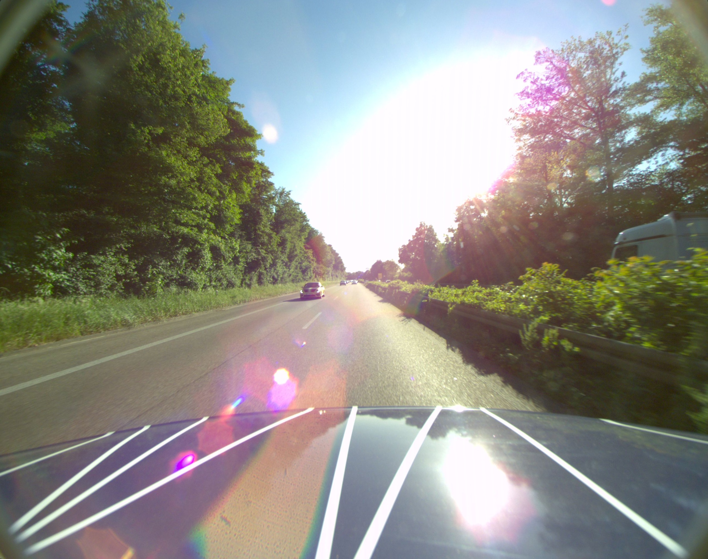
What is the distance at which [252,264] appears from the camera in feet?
96.0

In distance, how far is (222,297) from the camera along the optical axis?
17.0 m

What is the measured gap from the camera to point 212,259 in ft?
70.1

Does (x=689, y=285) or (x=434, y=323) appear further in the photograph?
(x=434, y=323)

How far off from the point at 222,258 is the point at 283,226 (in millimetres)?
21925

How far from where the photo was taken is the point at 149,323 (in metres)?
10.1

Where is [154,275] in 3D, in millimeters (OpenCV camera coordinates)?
(-11897, -389, 14744)

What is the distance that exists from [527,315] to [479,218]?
122 feet

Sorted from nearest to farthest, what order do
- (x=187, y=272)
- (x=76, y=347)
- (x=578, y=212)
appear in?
(x=76, y=347), (x=187, y=272), (x=578, y=212)

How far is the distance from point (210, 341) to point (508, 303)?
800cm

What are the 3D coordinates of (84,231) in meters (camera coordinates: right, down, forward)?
(-12.13, -2.29, 11.12)

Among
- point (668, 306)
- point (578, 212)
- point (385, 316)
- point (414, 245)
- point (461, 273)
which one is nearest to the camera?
point (668, 306)

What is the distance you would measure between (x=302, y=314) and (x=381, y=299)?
8.33m

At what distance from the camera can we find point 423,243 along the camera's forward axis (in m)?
72.2

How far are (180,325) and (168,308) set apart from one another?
1.89 metres

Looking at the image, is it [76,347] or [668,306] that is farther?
[76,347]

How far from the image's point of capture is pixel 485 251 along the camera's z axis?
36.0 m

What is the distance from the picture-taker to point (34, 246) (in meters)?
8.87

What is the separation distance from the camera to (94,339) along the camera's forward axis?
7.92 metres

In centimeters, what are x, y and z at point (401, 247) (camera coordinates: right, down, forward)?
(1435, -1099, 7785)

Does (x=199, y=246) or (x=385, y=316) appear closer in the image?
(x=385, y=316)

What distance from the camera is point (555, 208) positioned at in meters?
23.4

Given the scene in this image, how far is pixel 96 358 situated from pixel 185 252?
504 inches
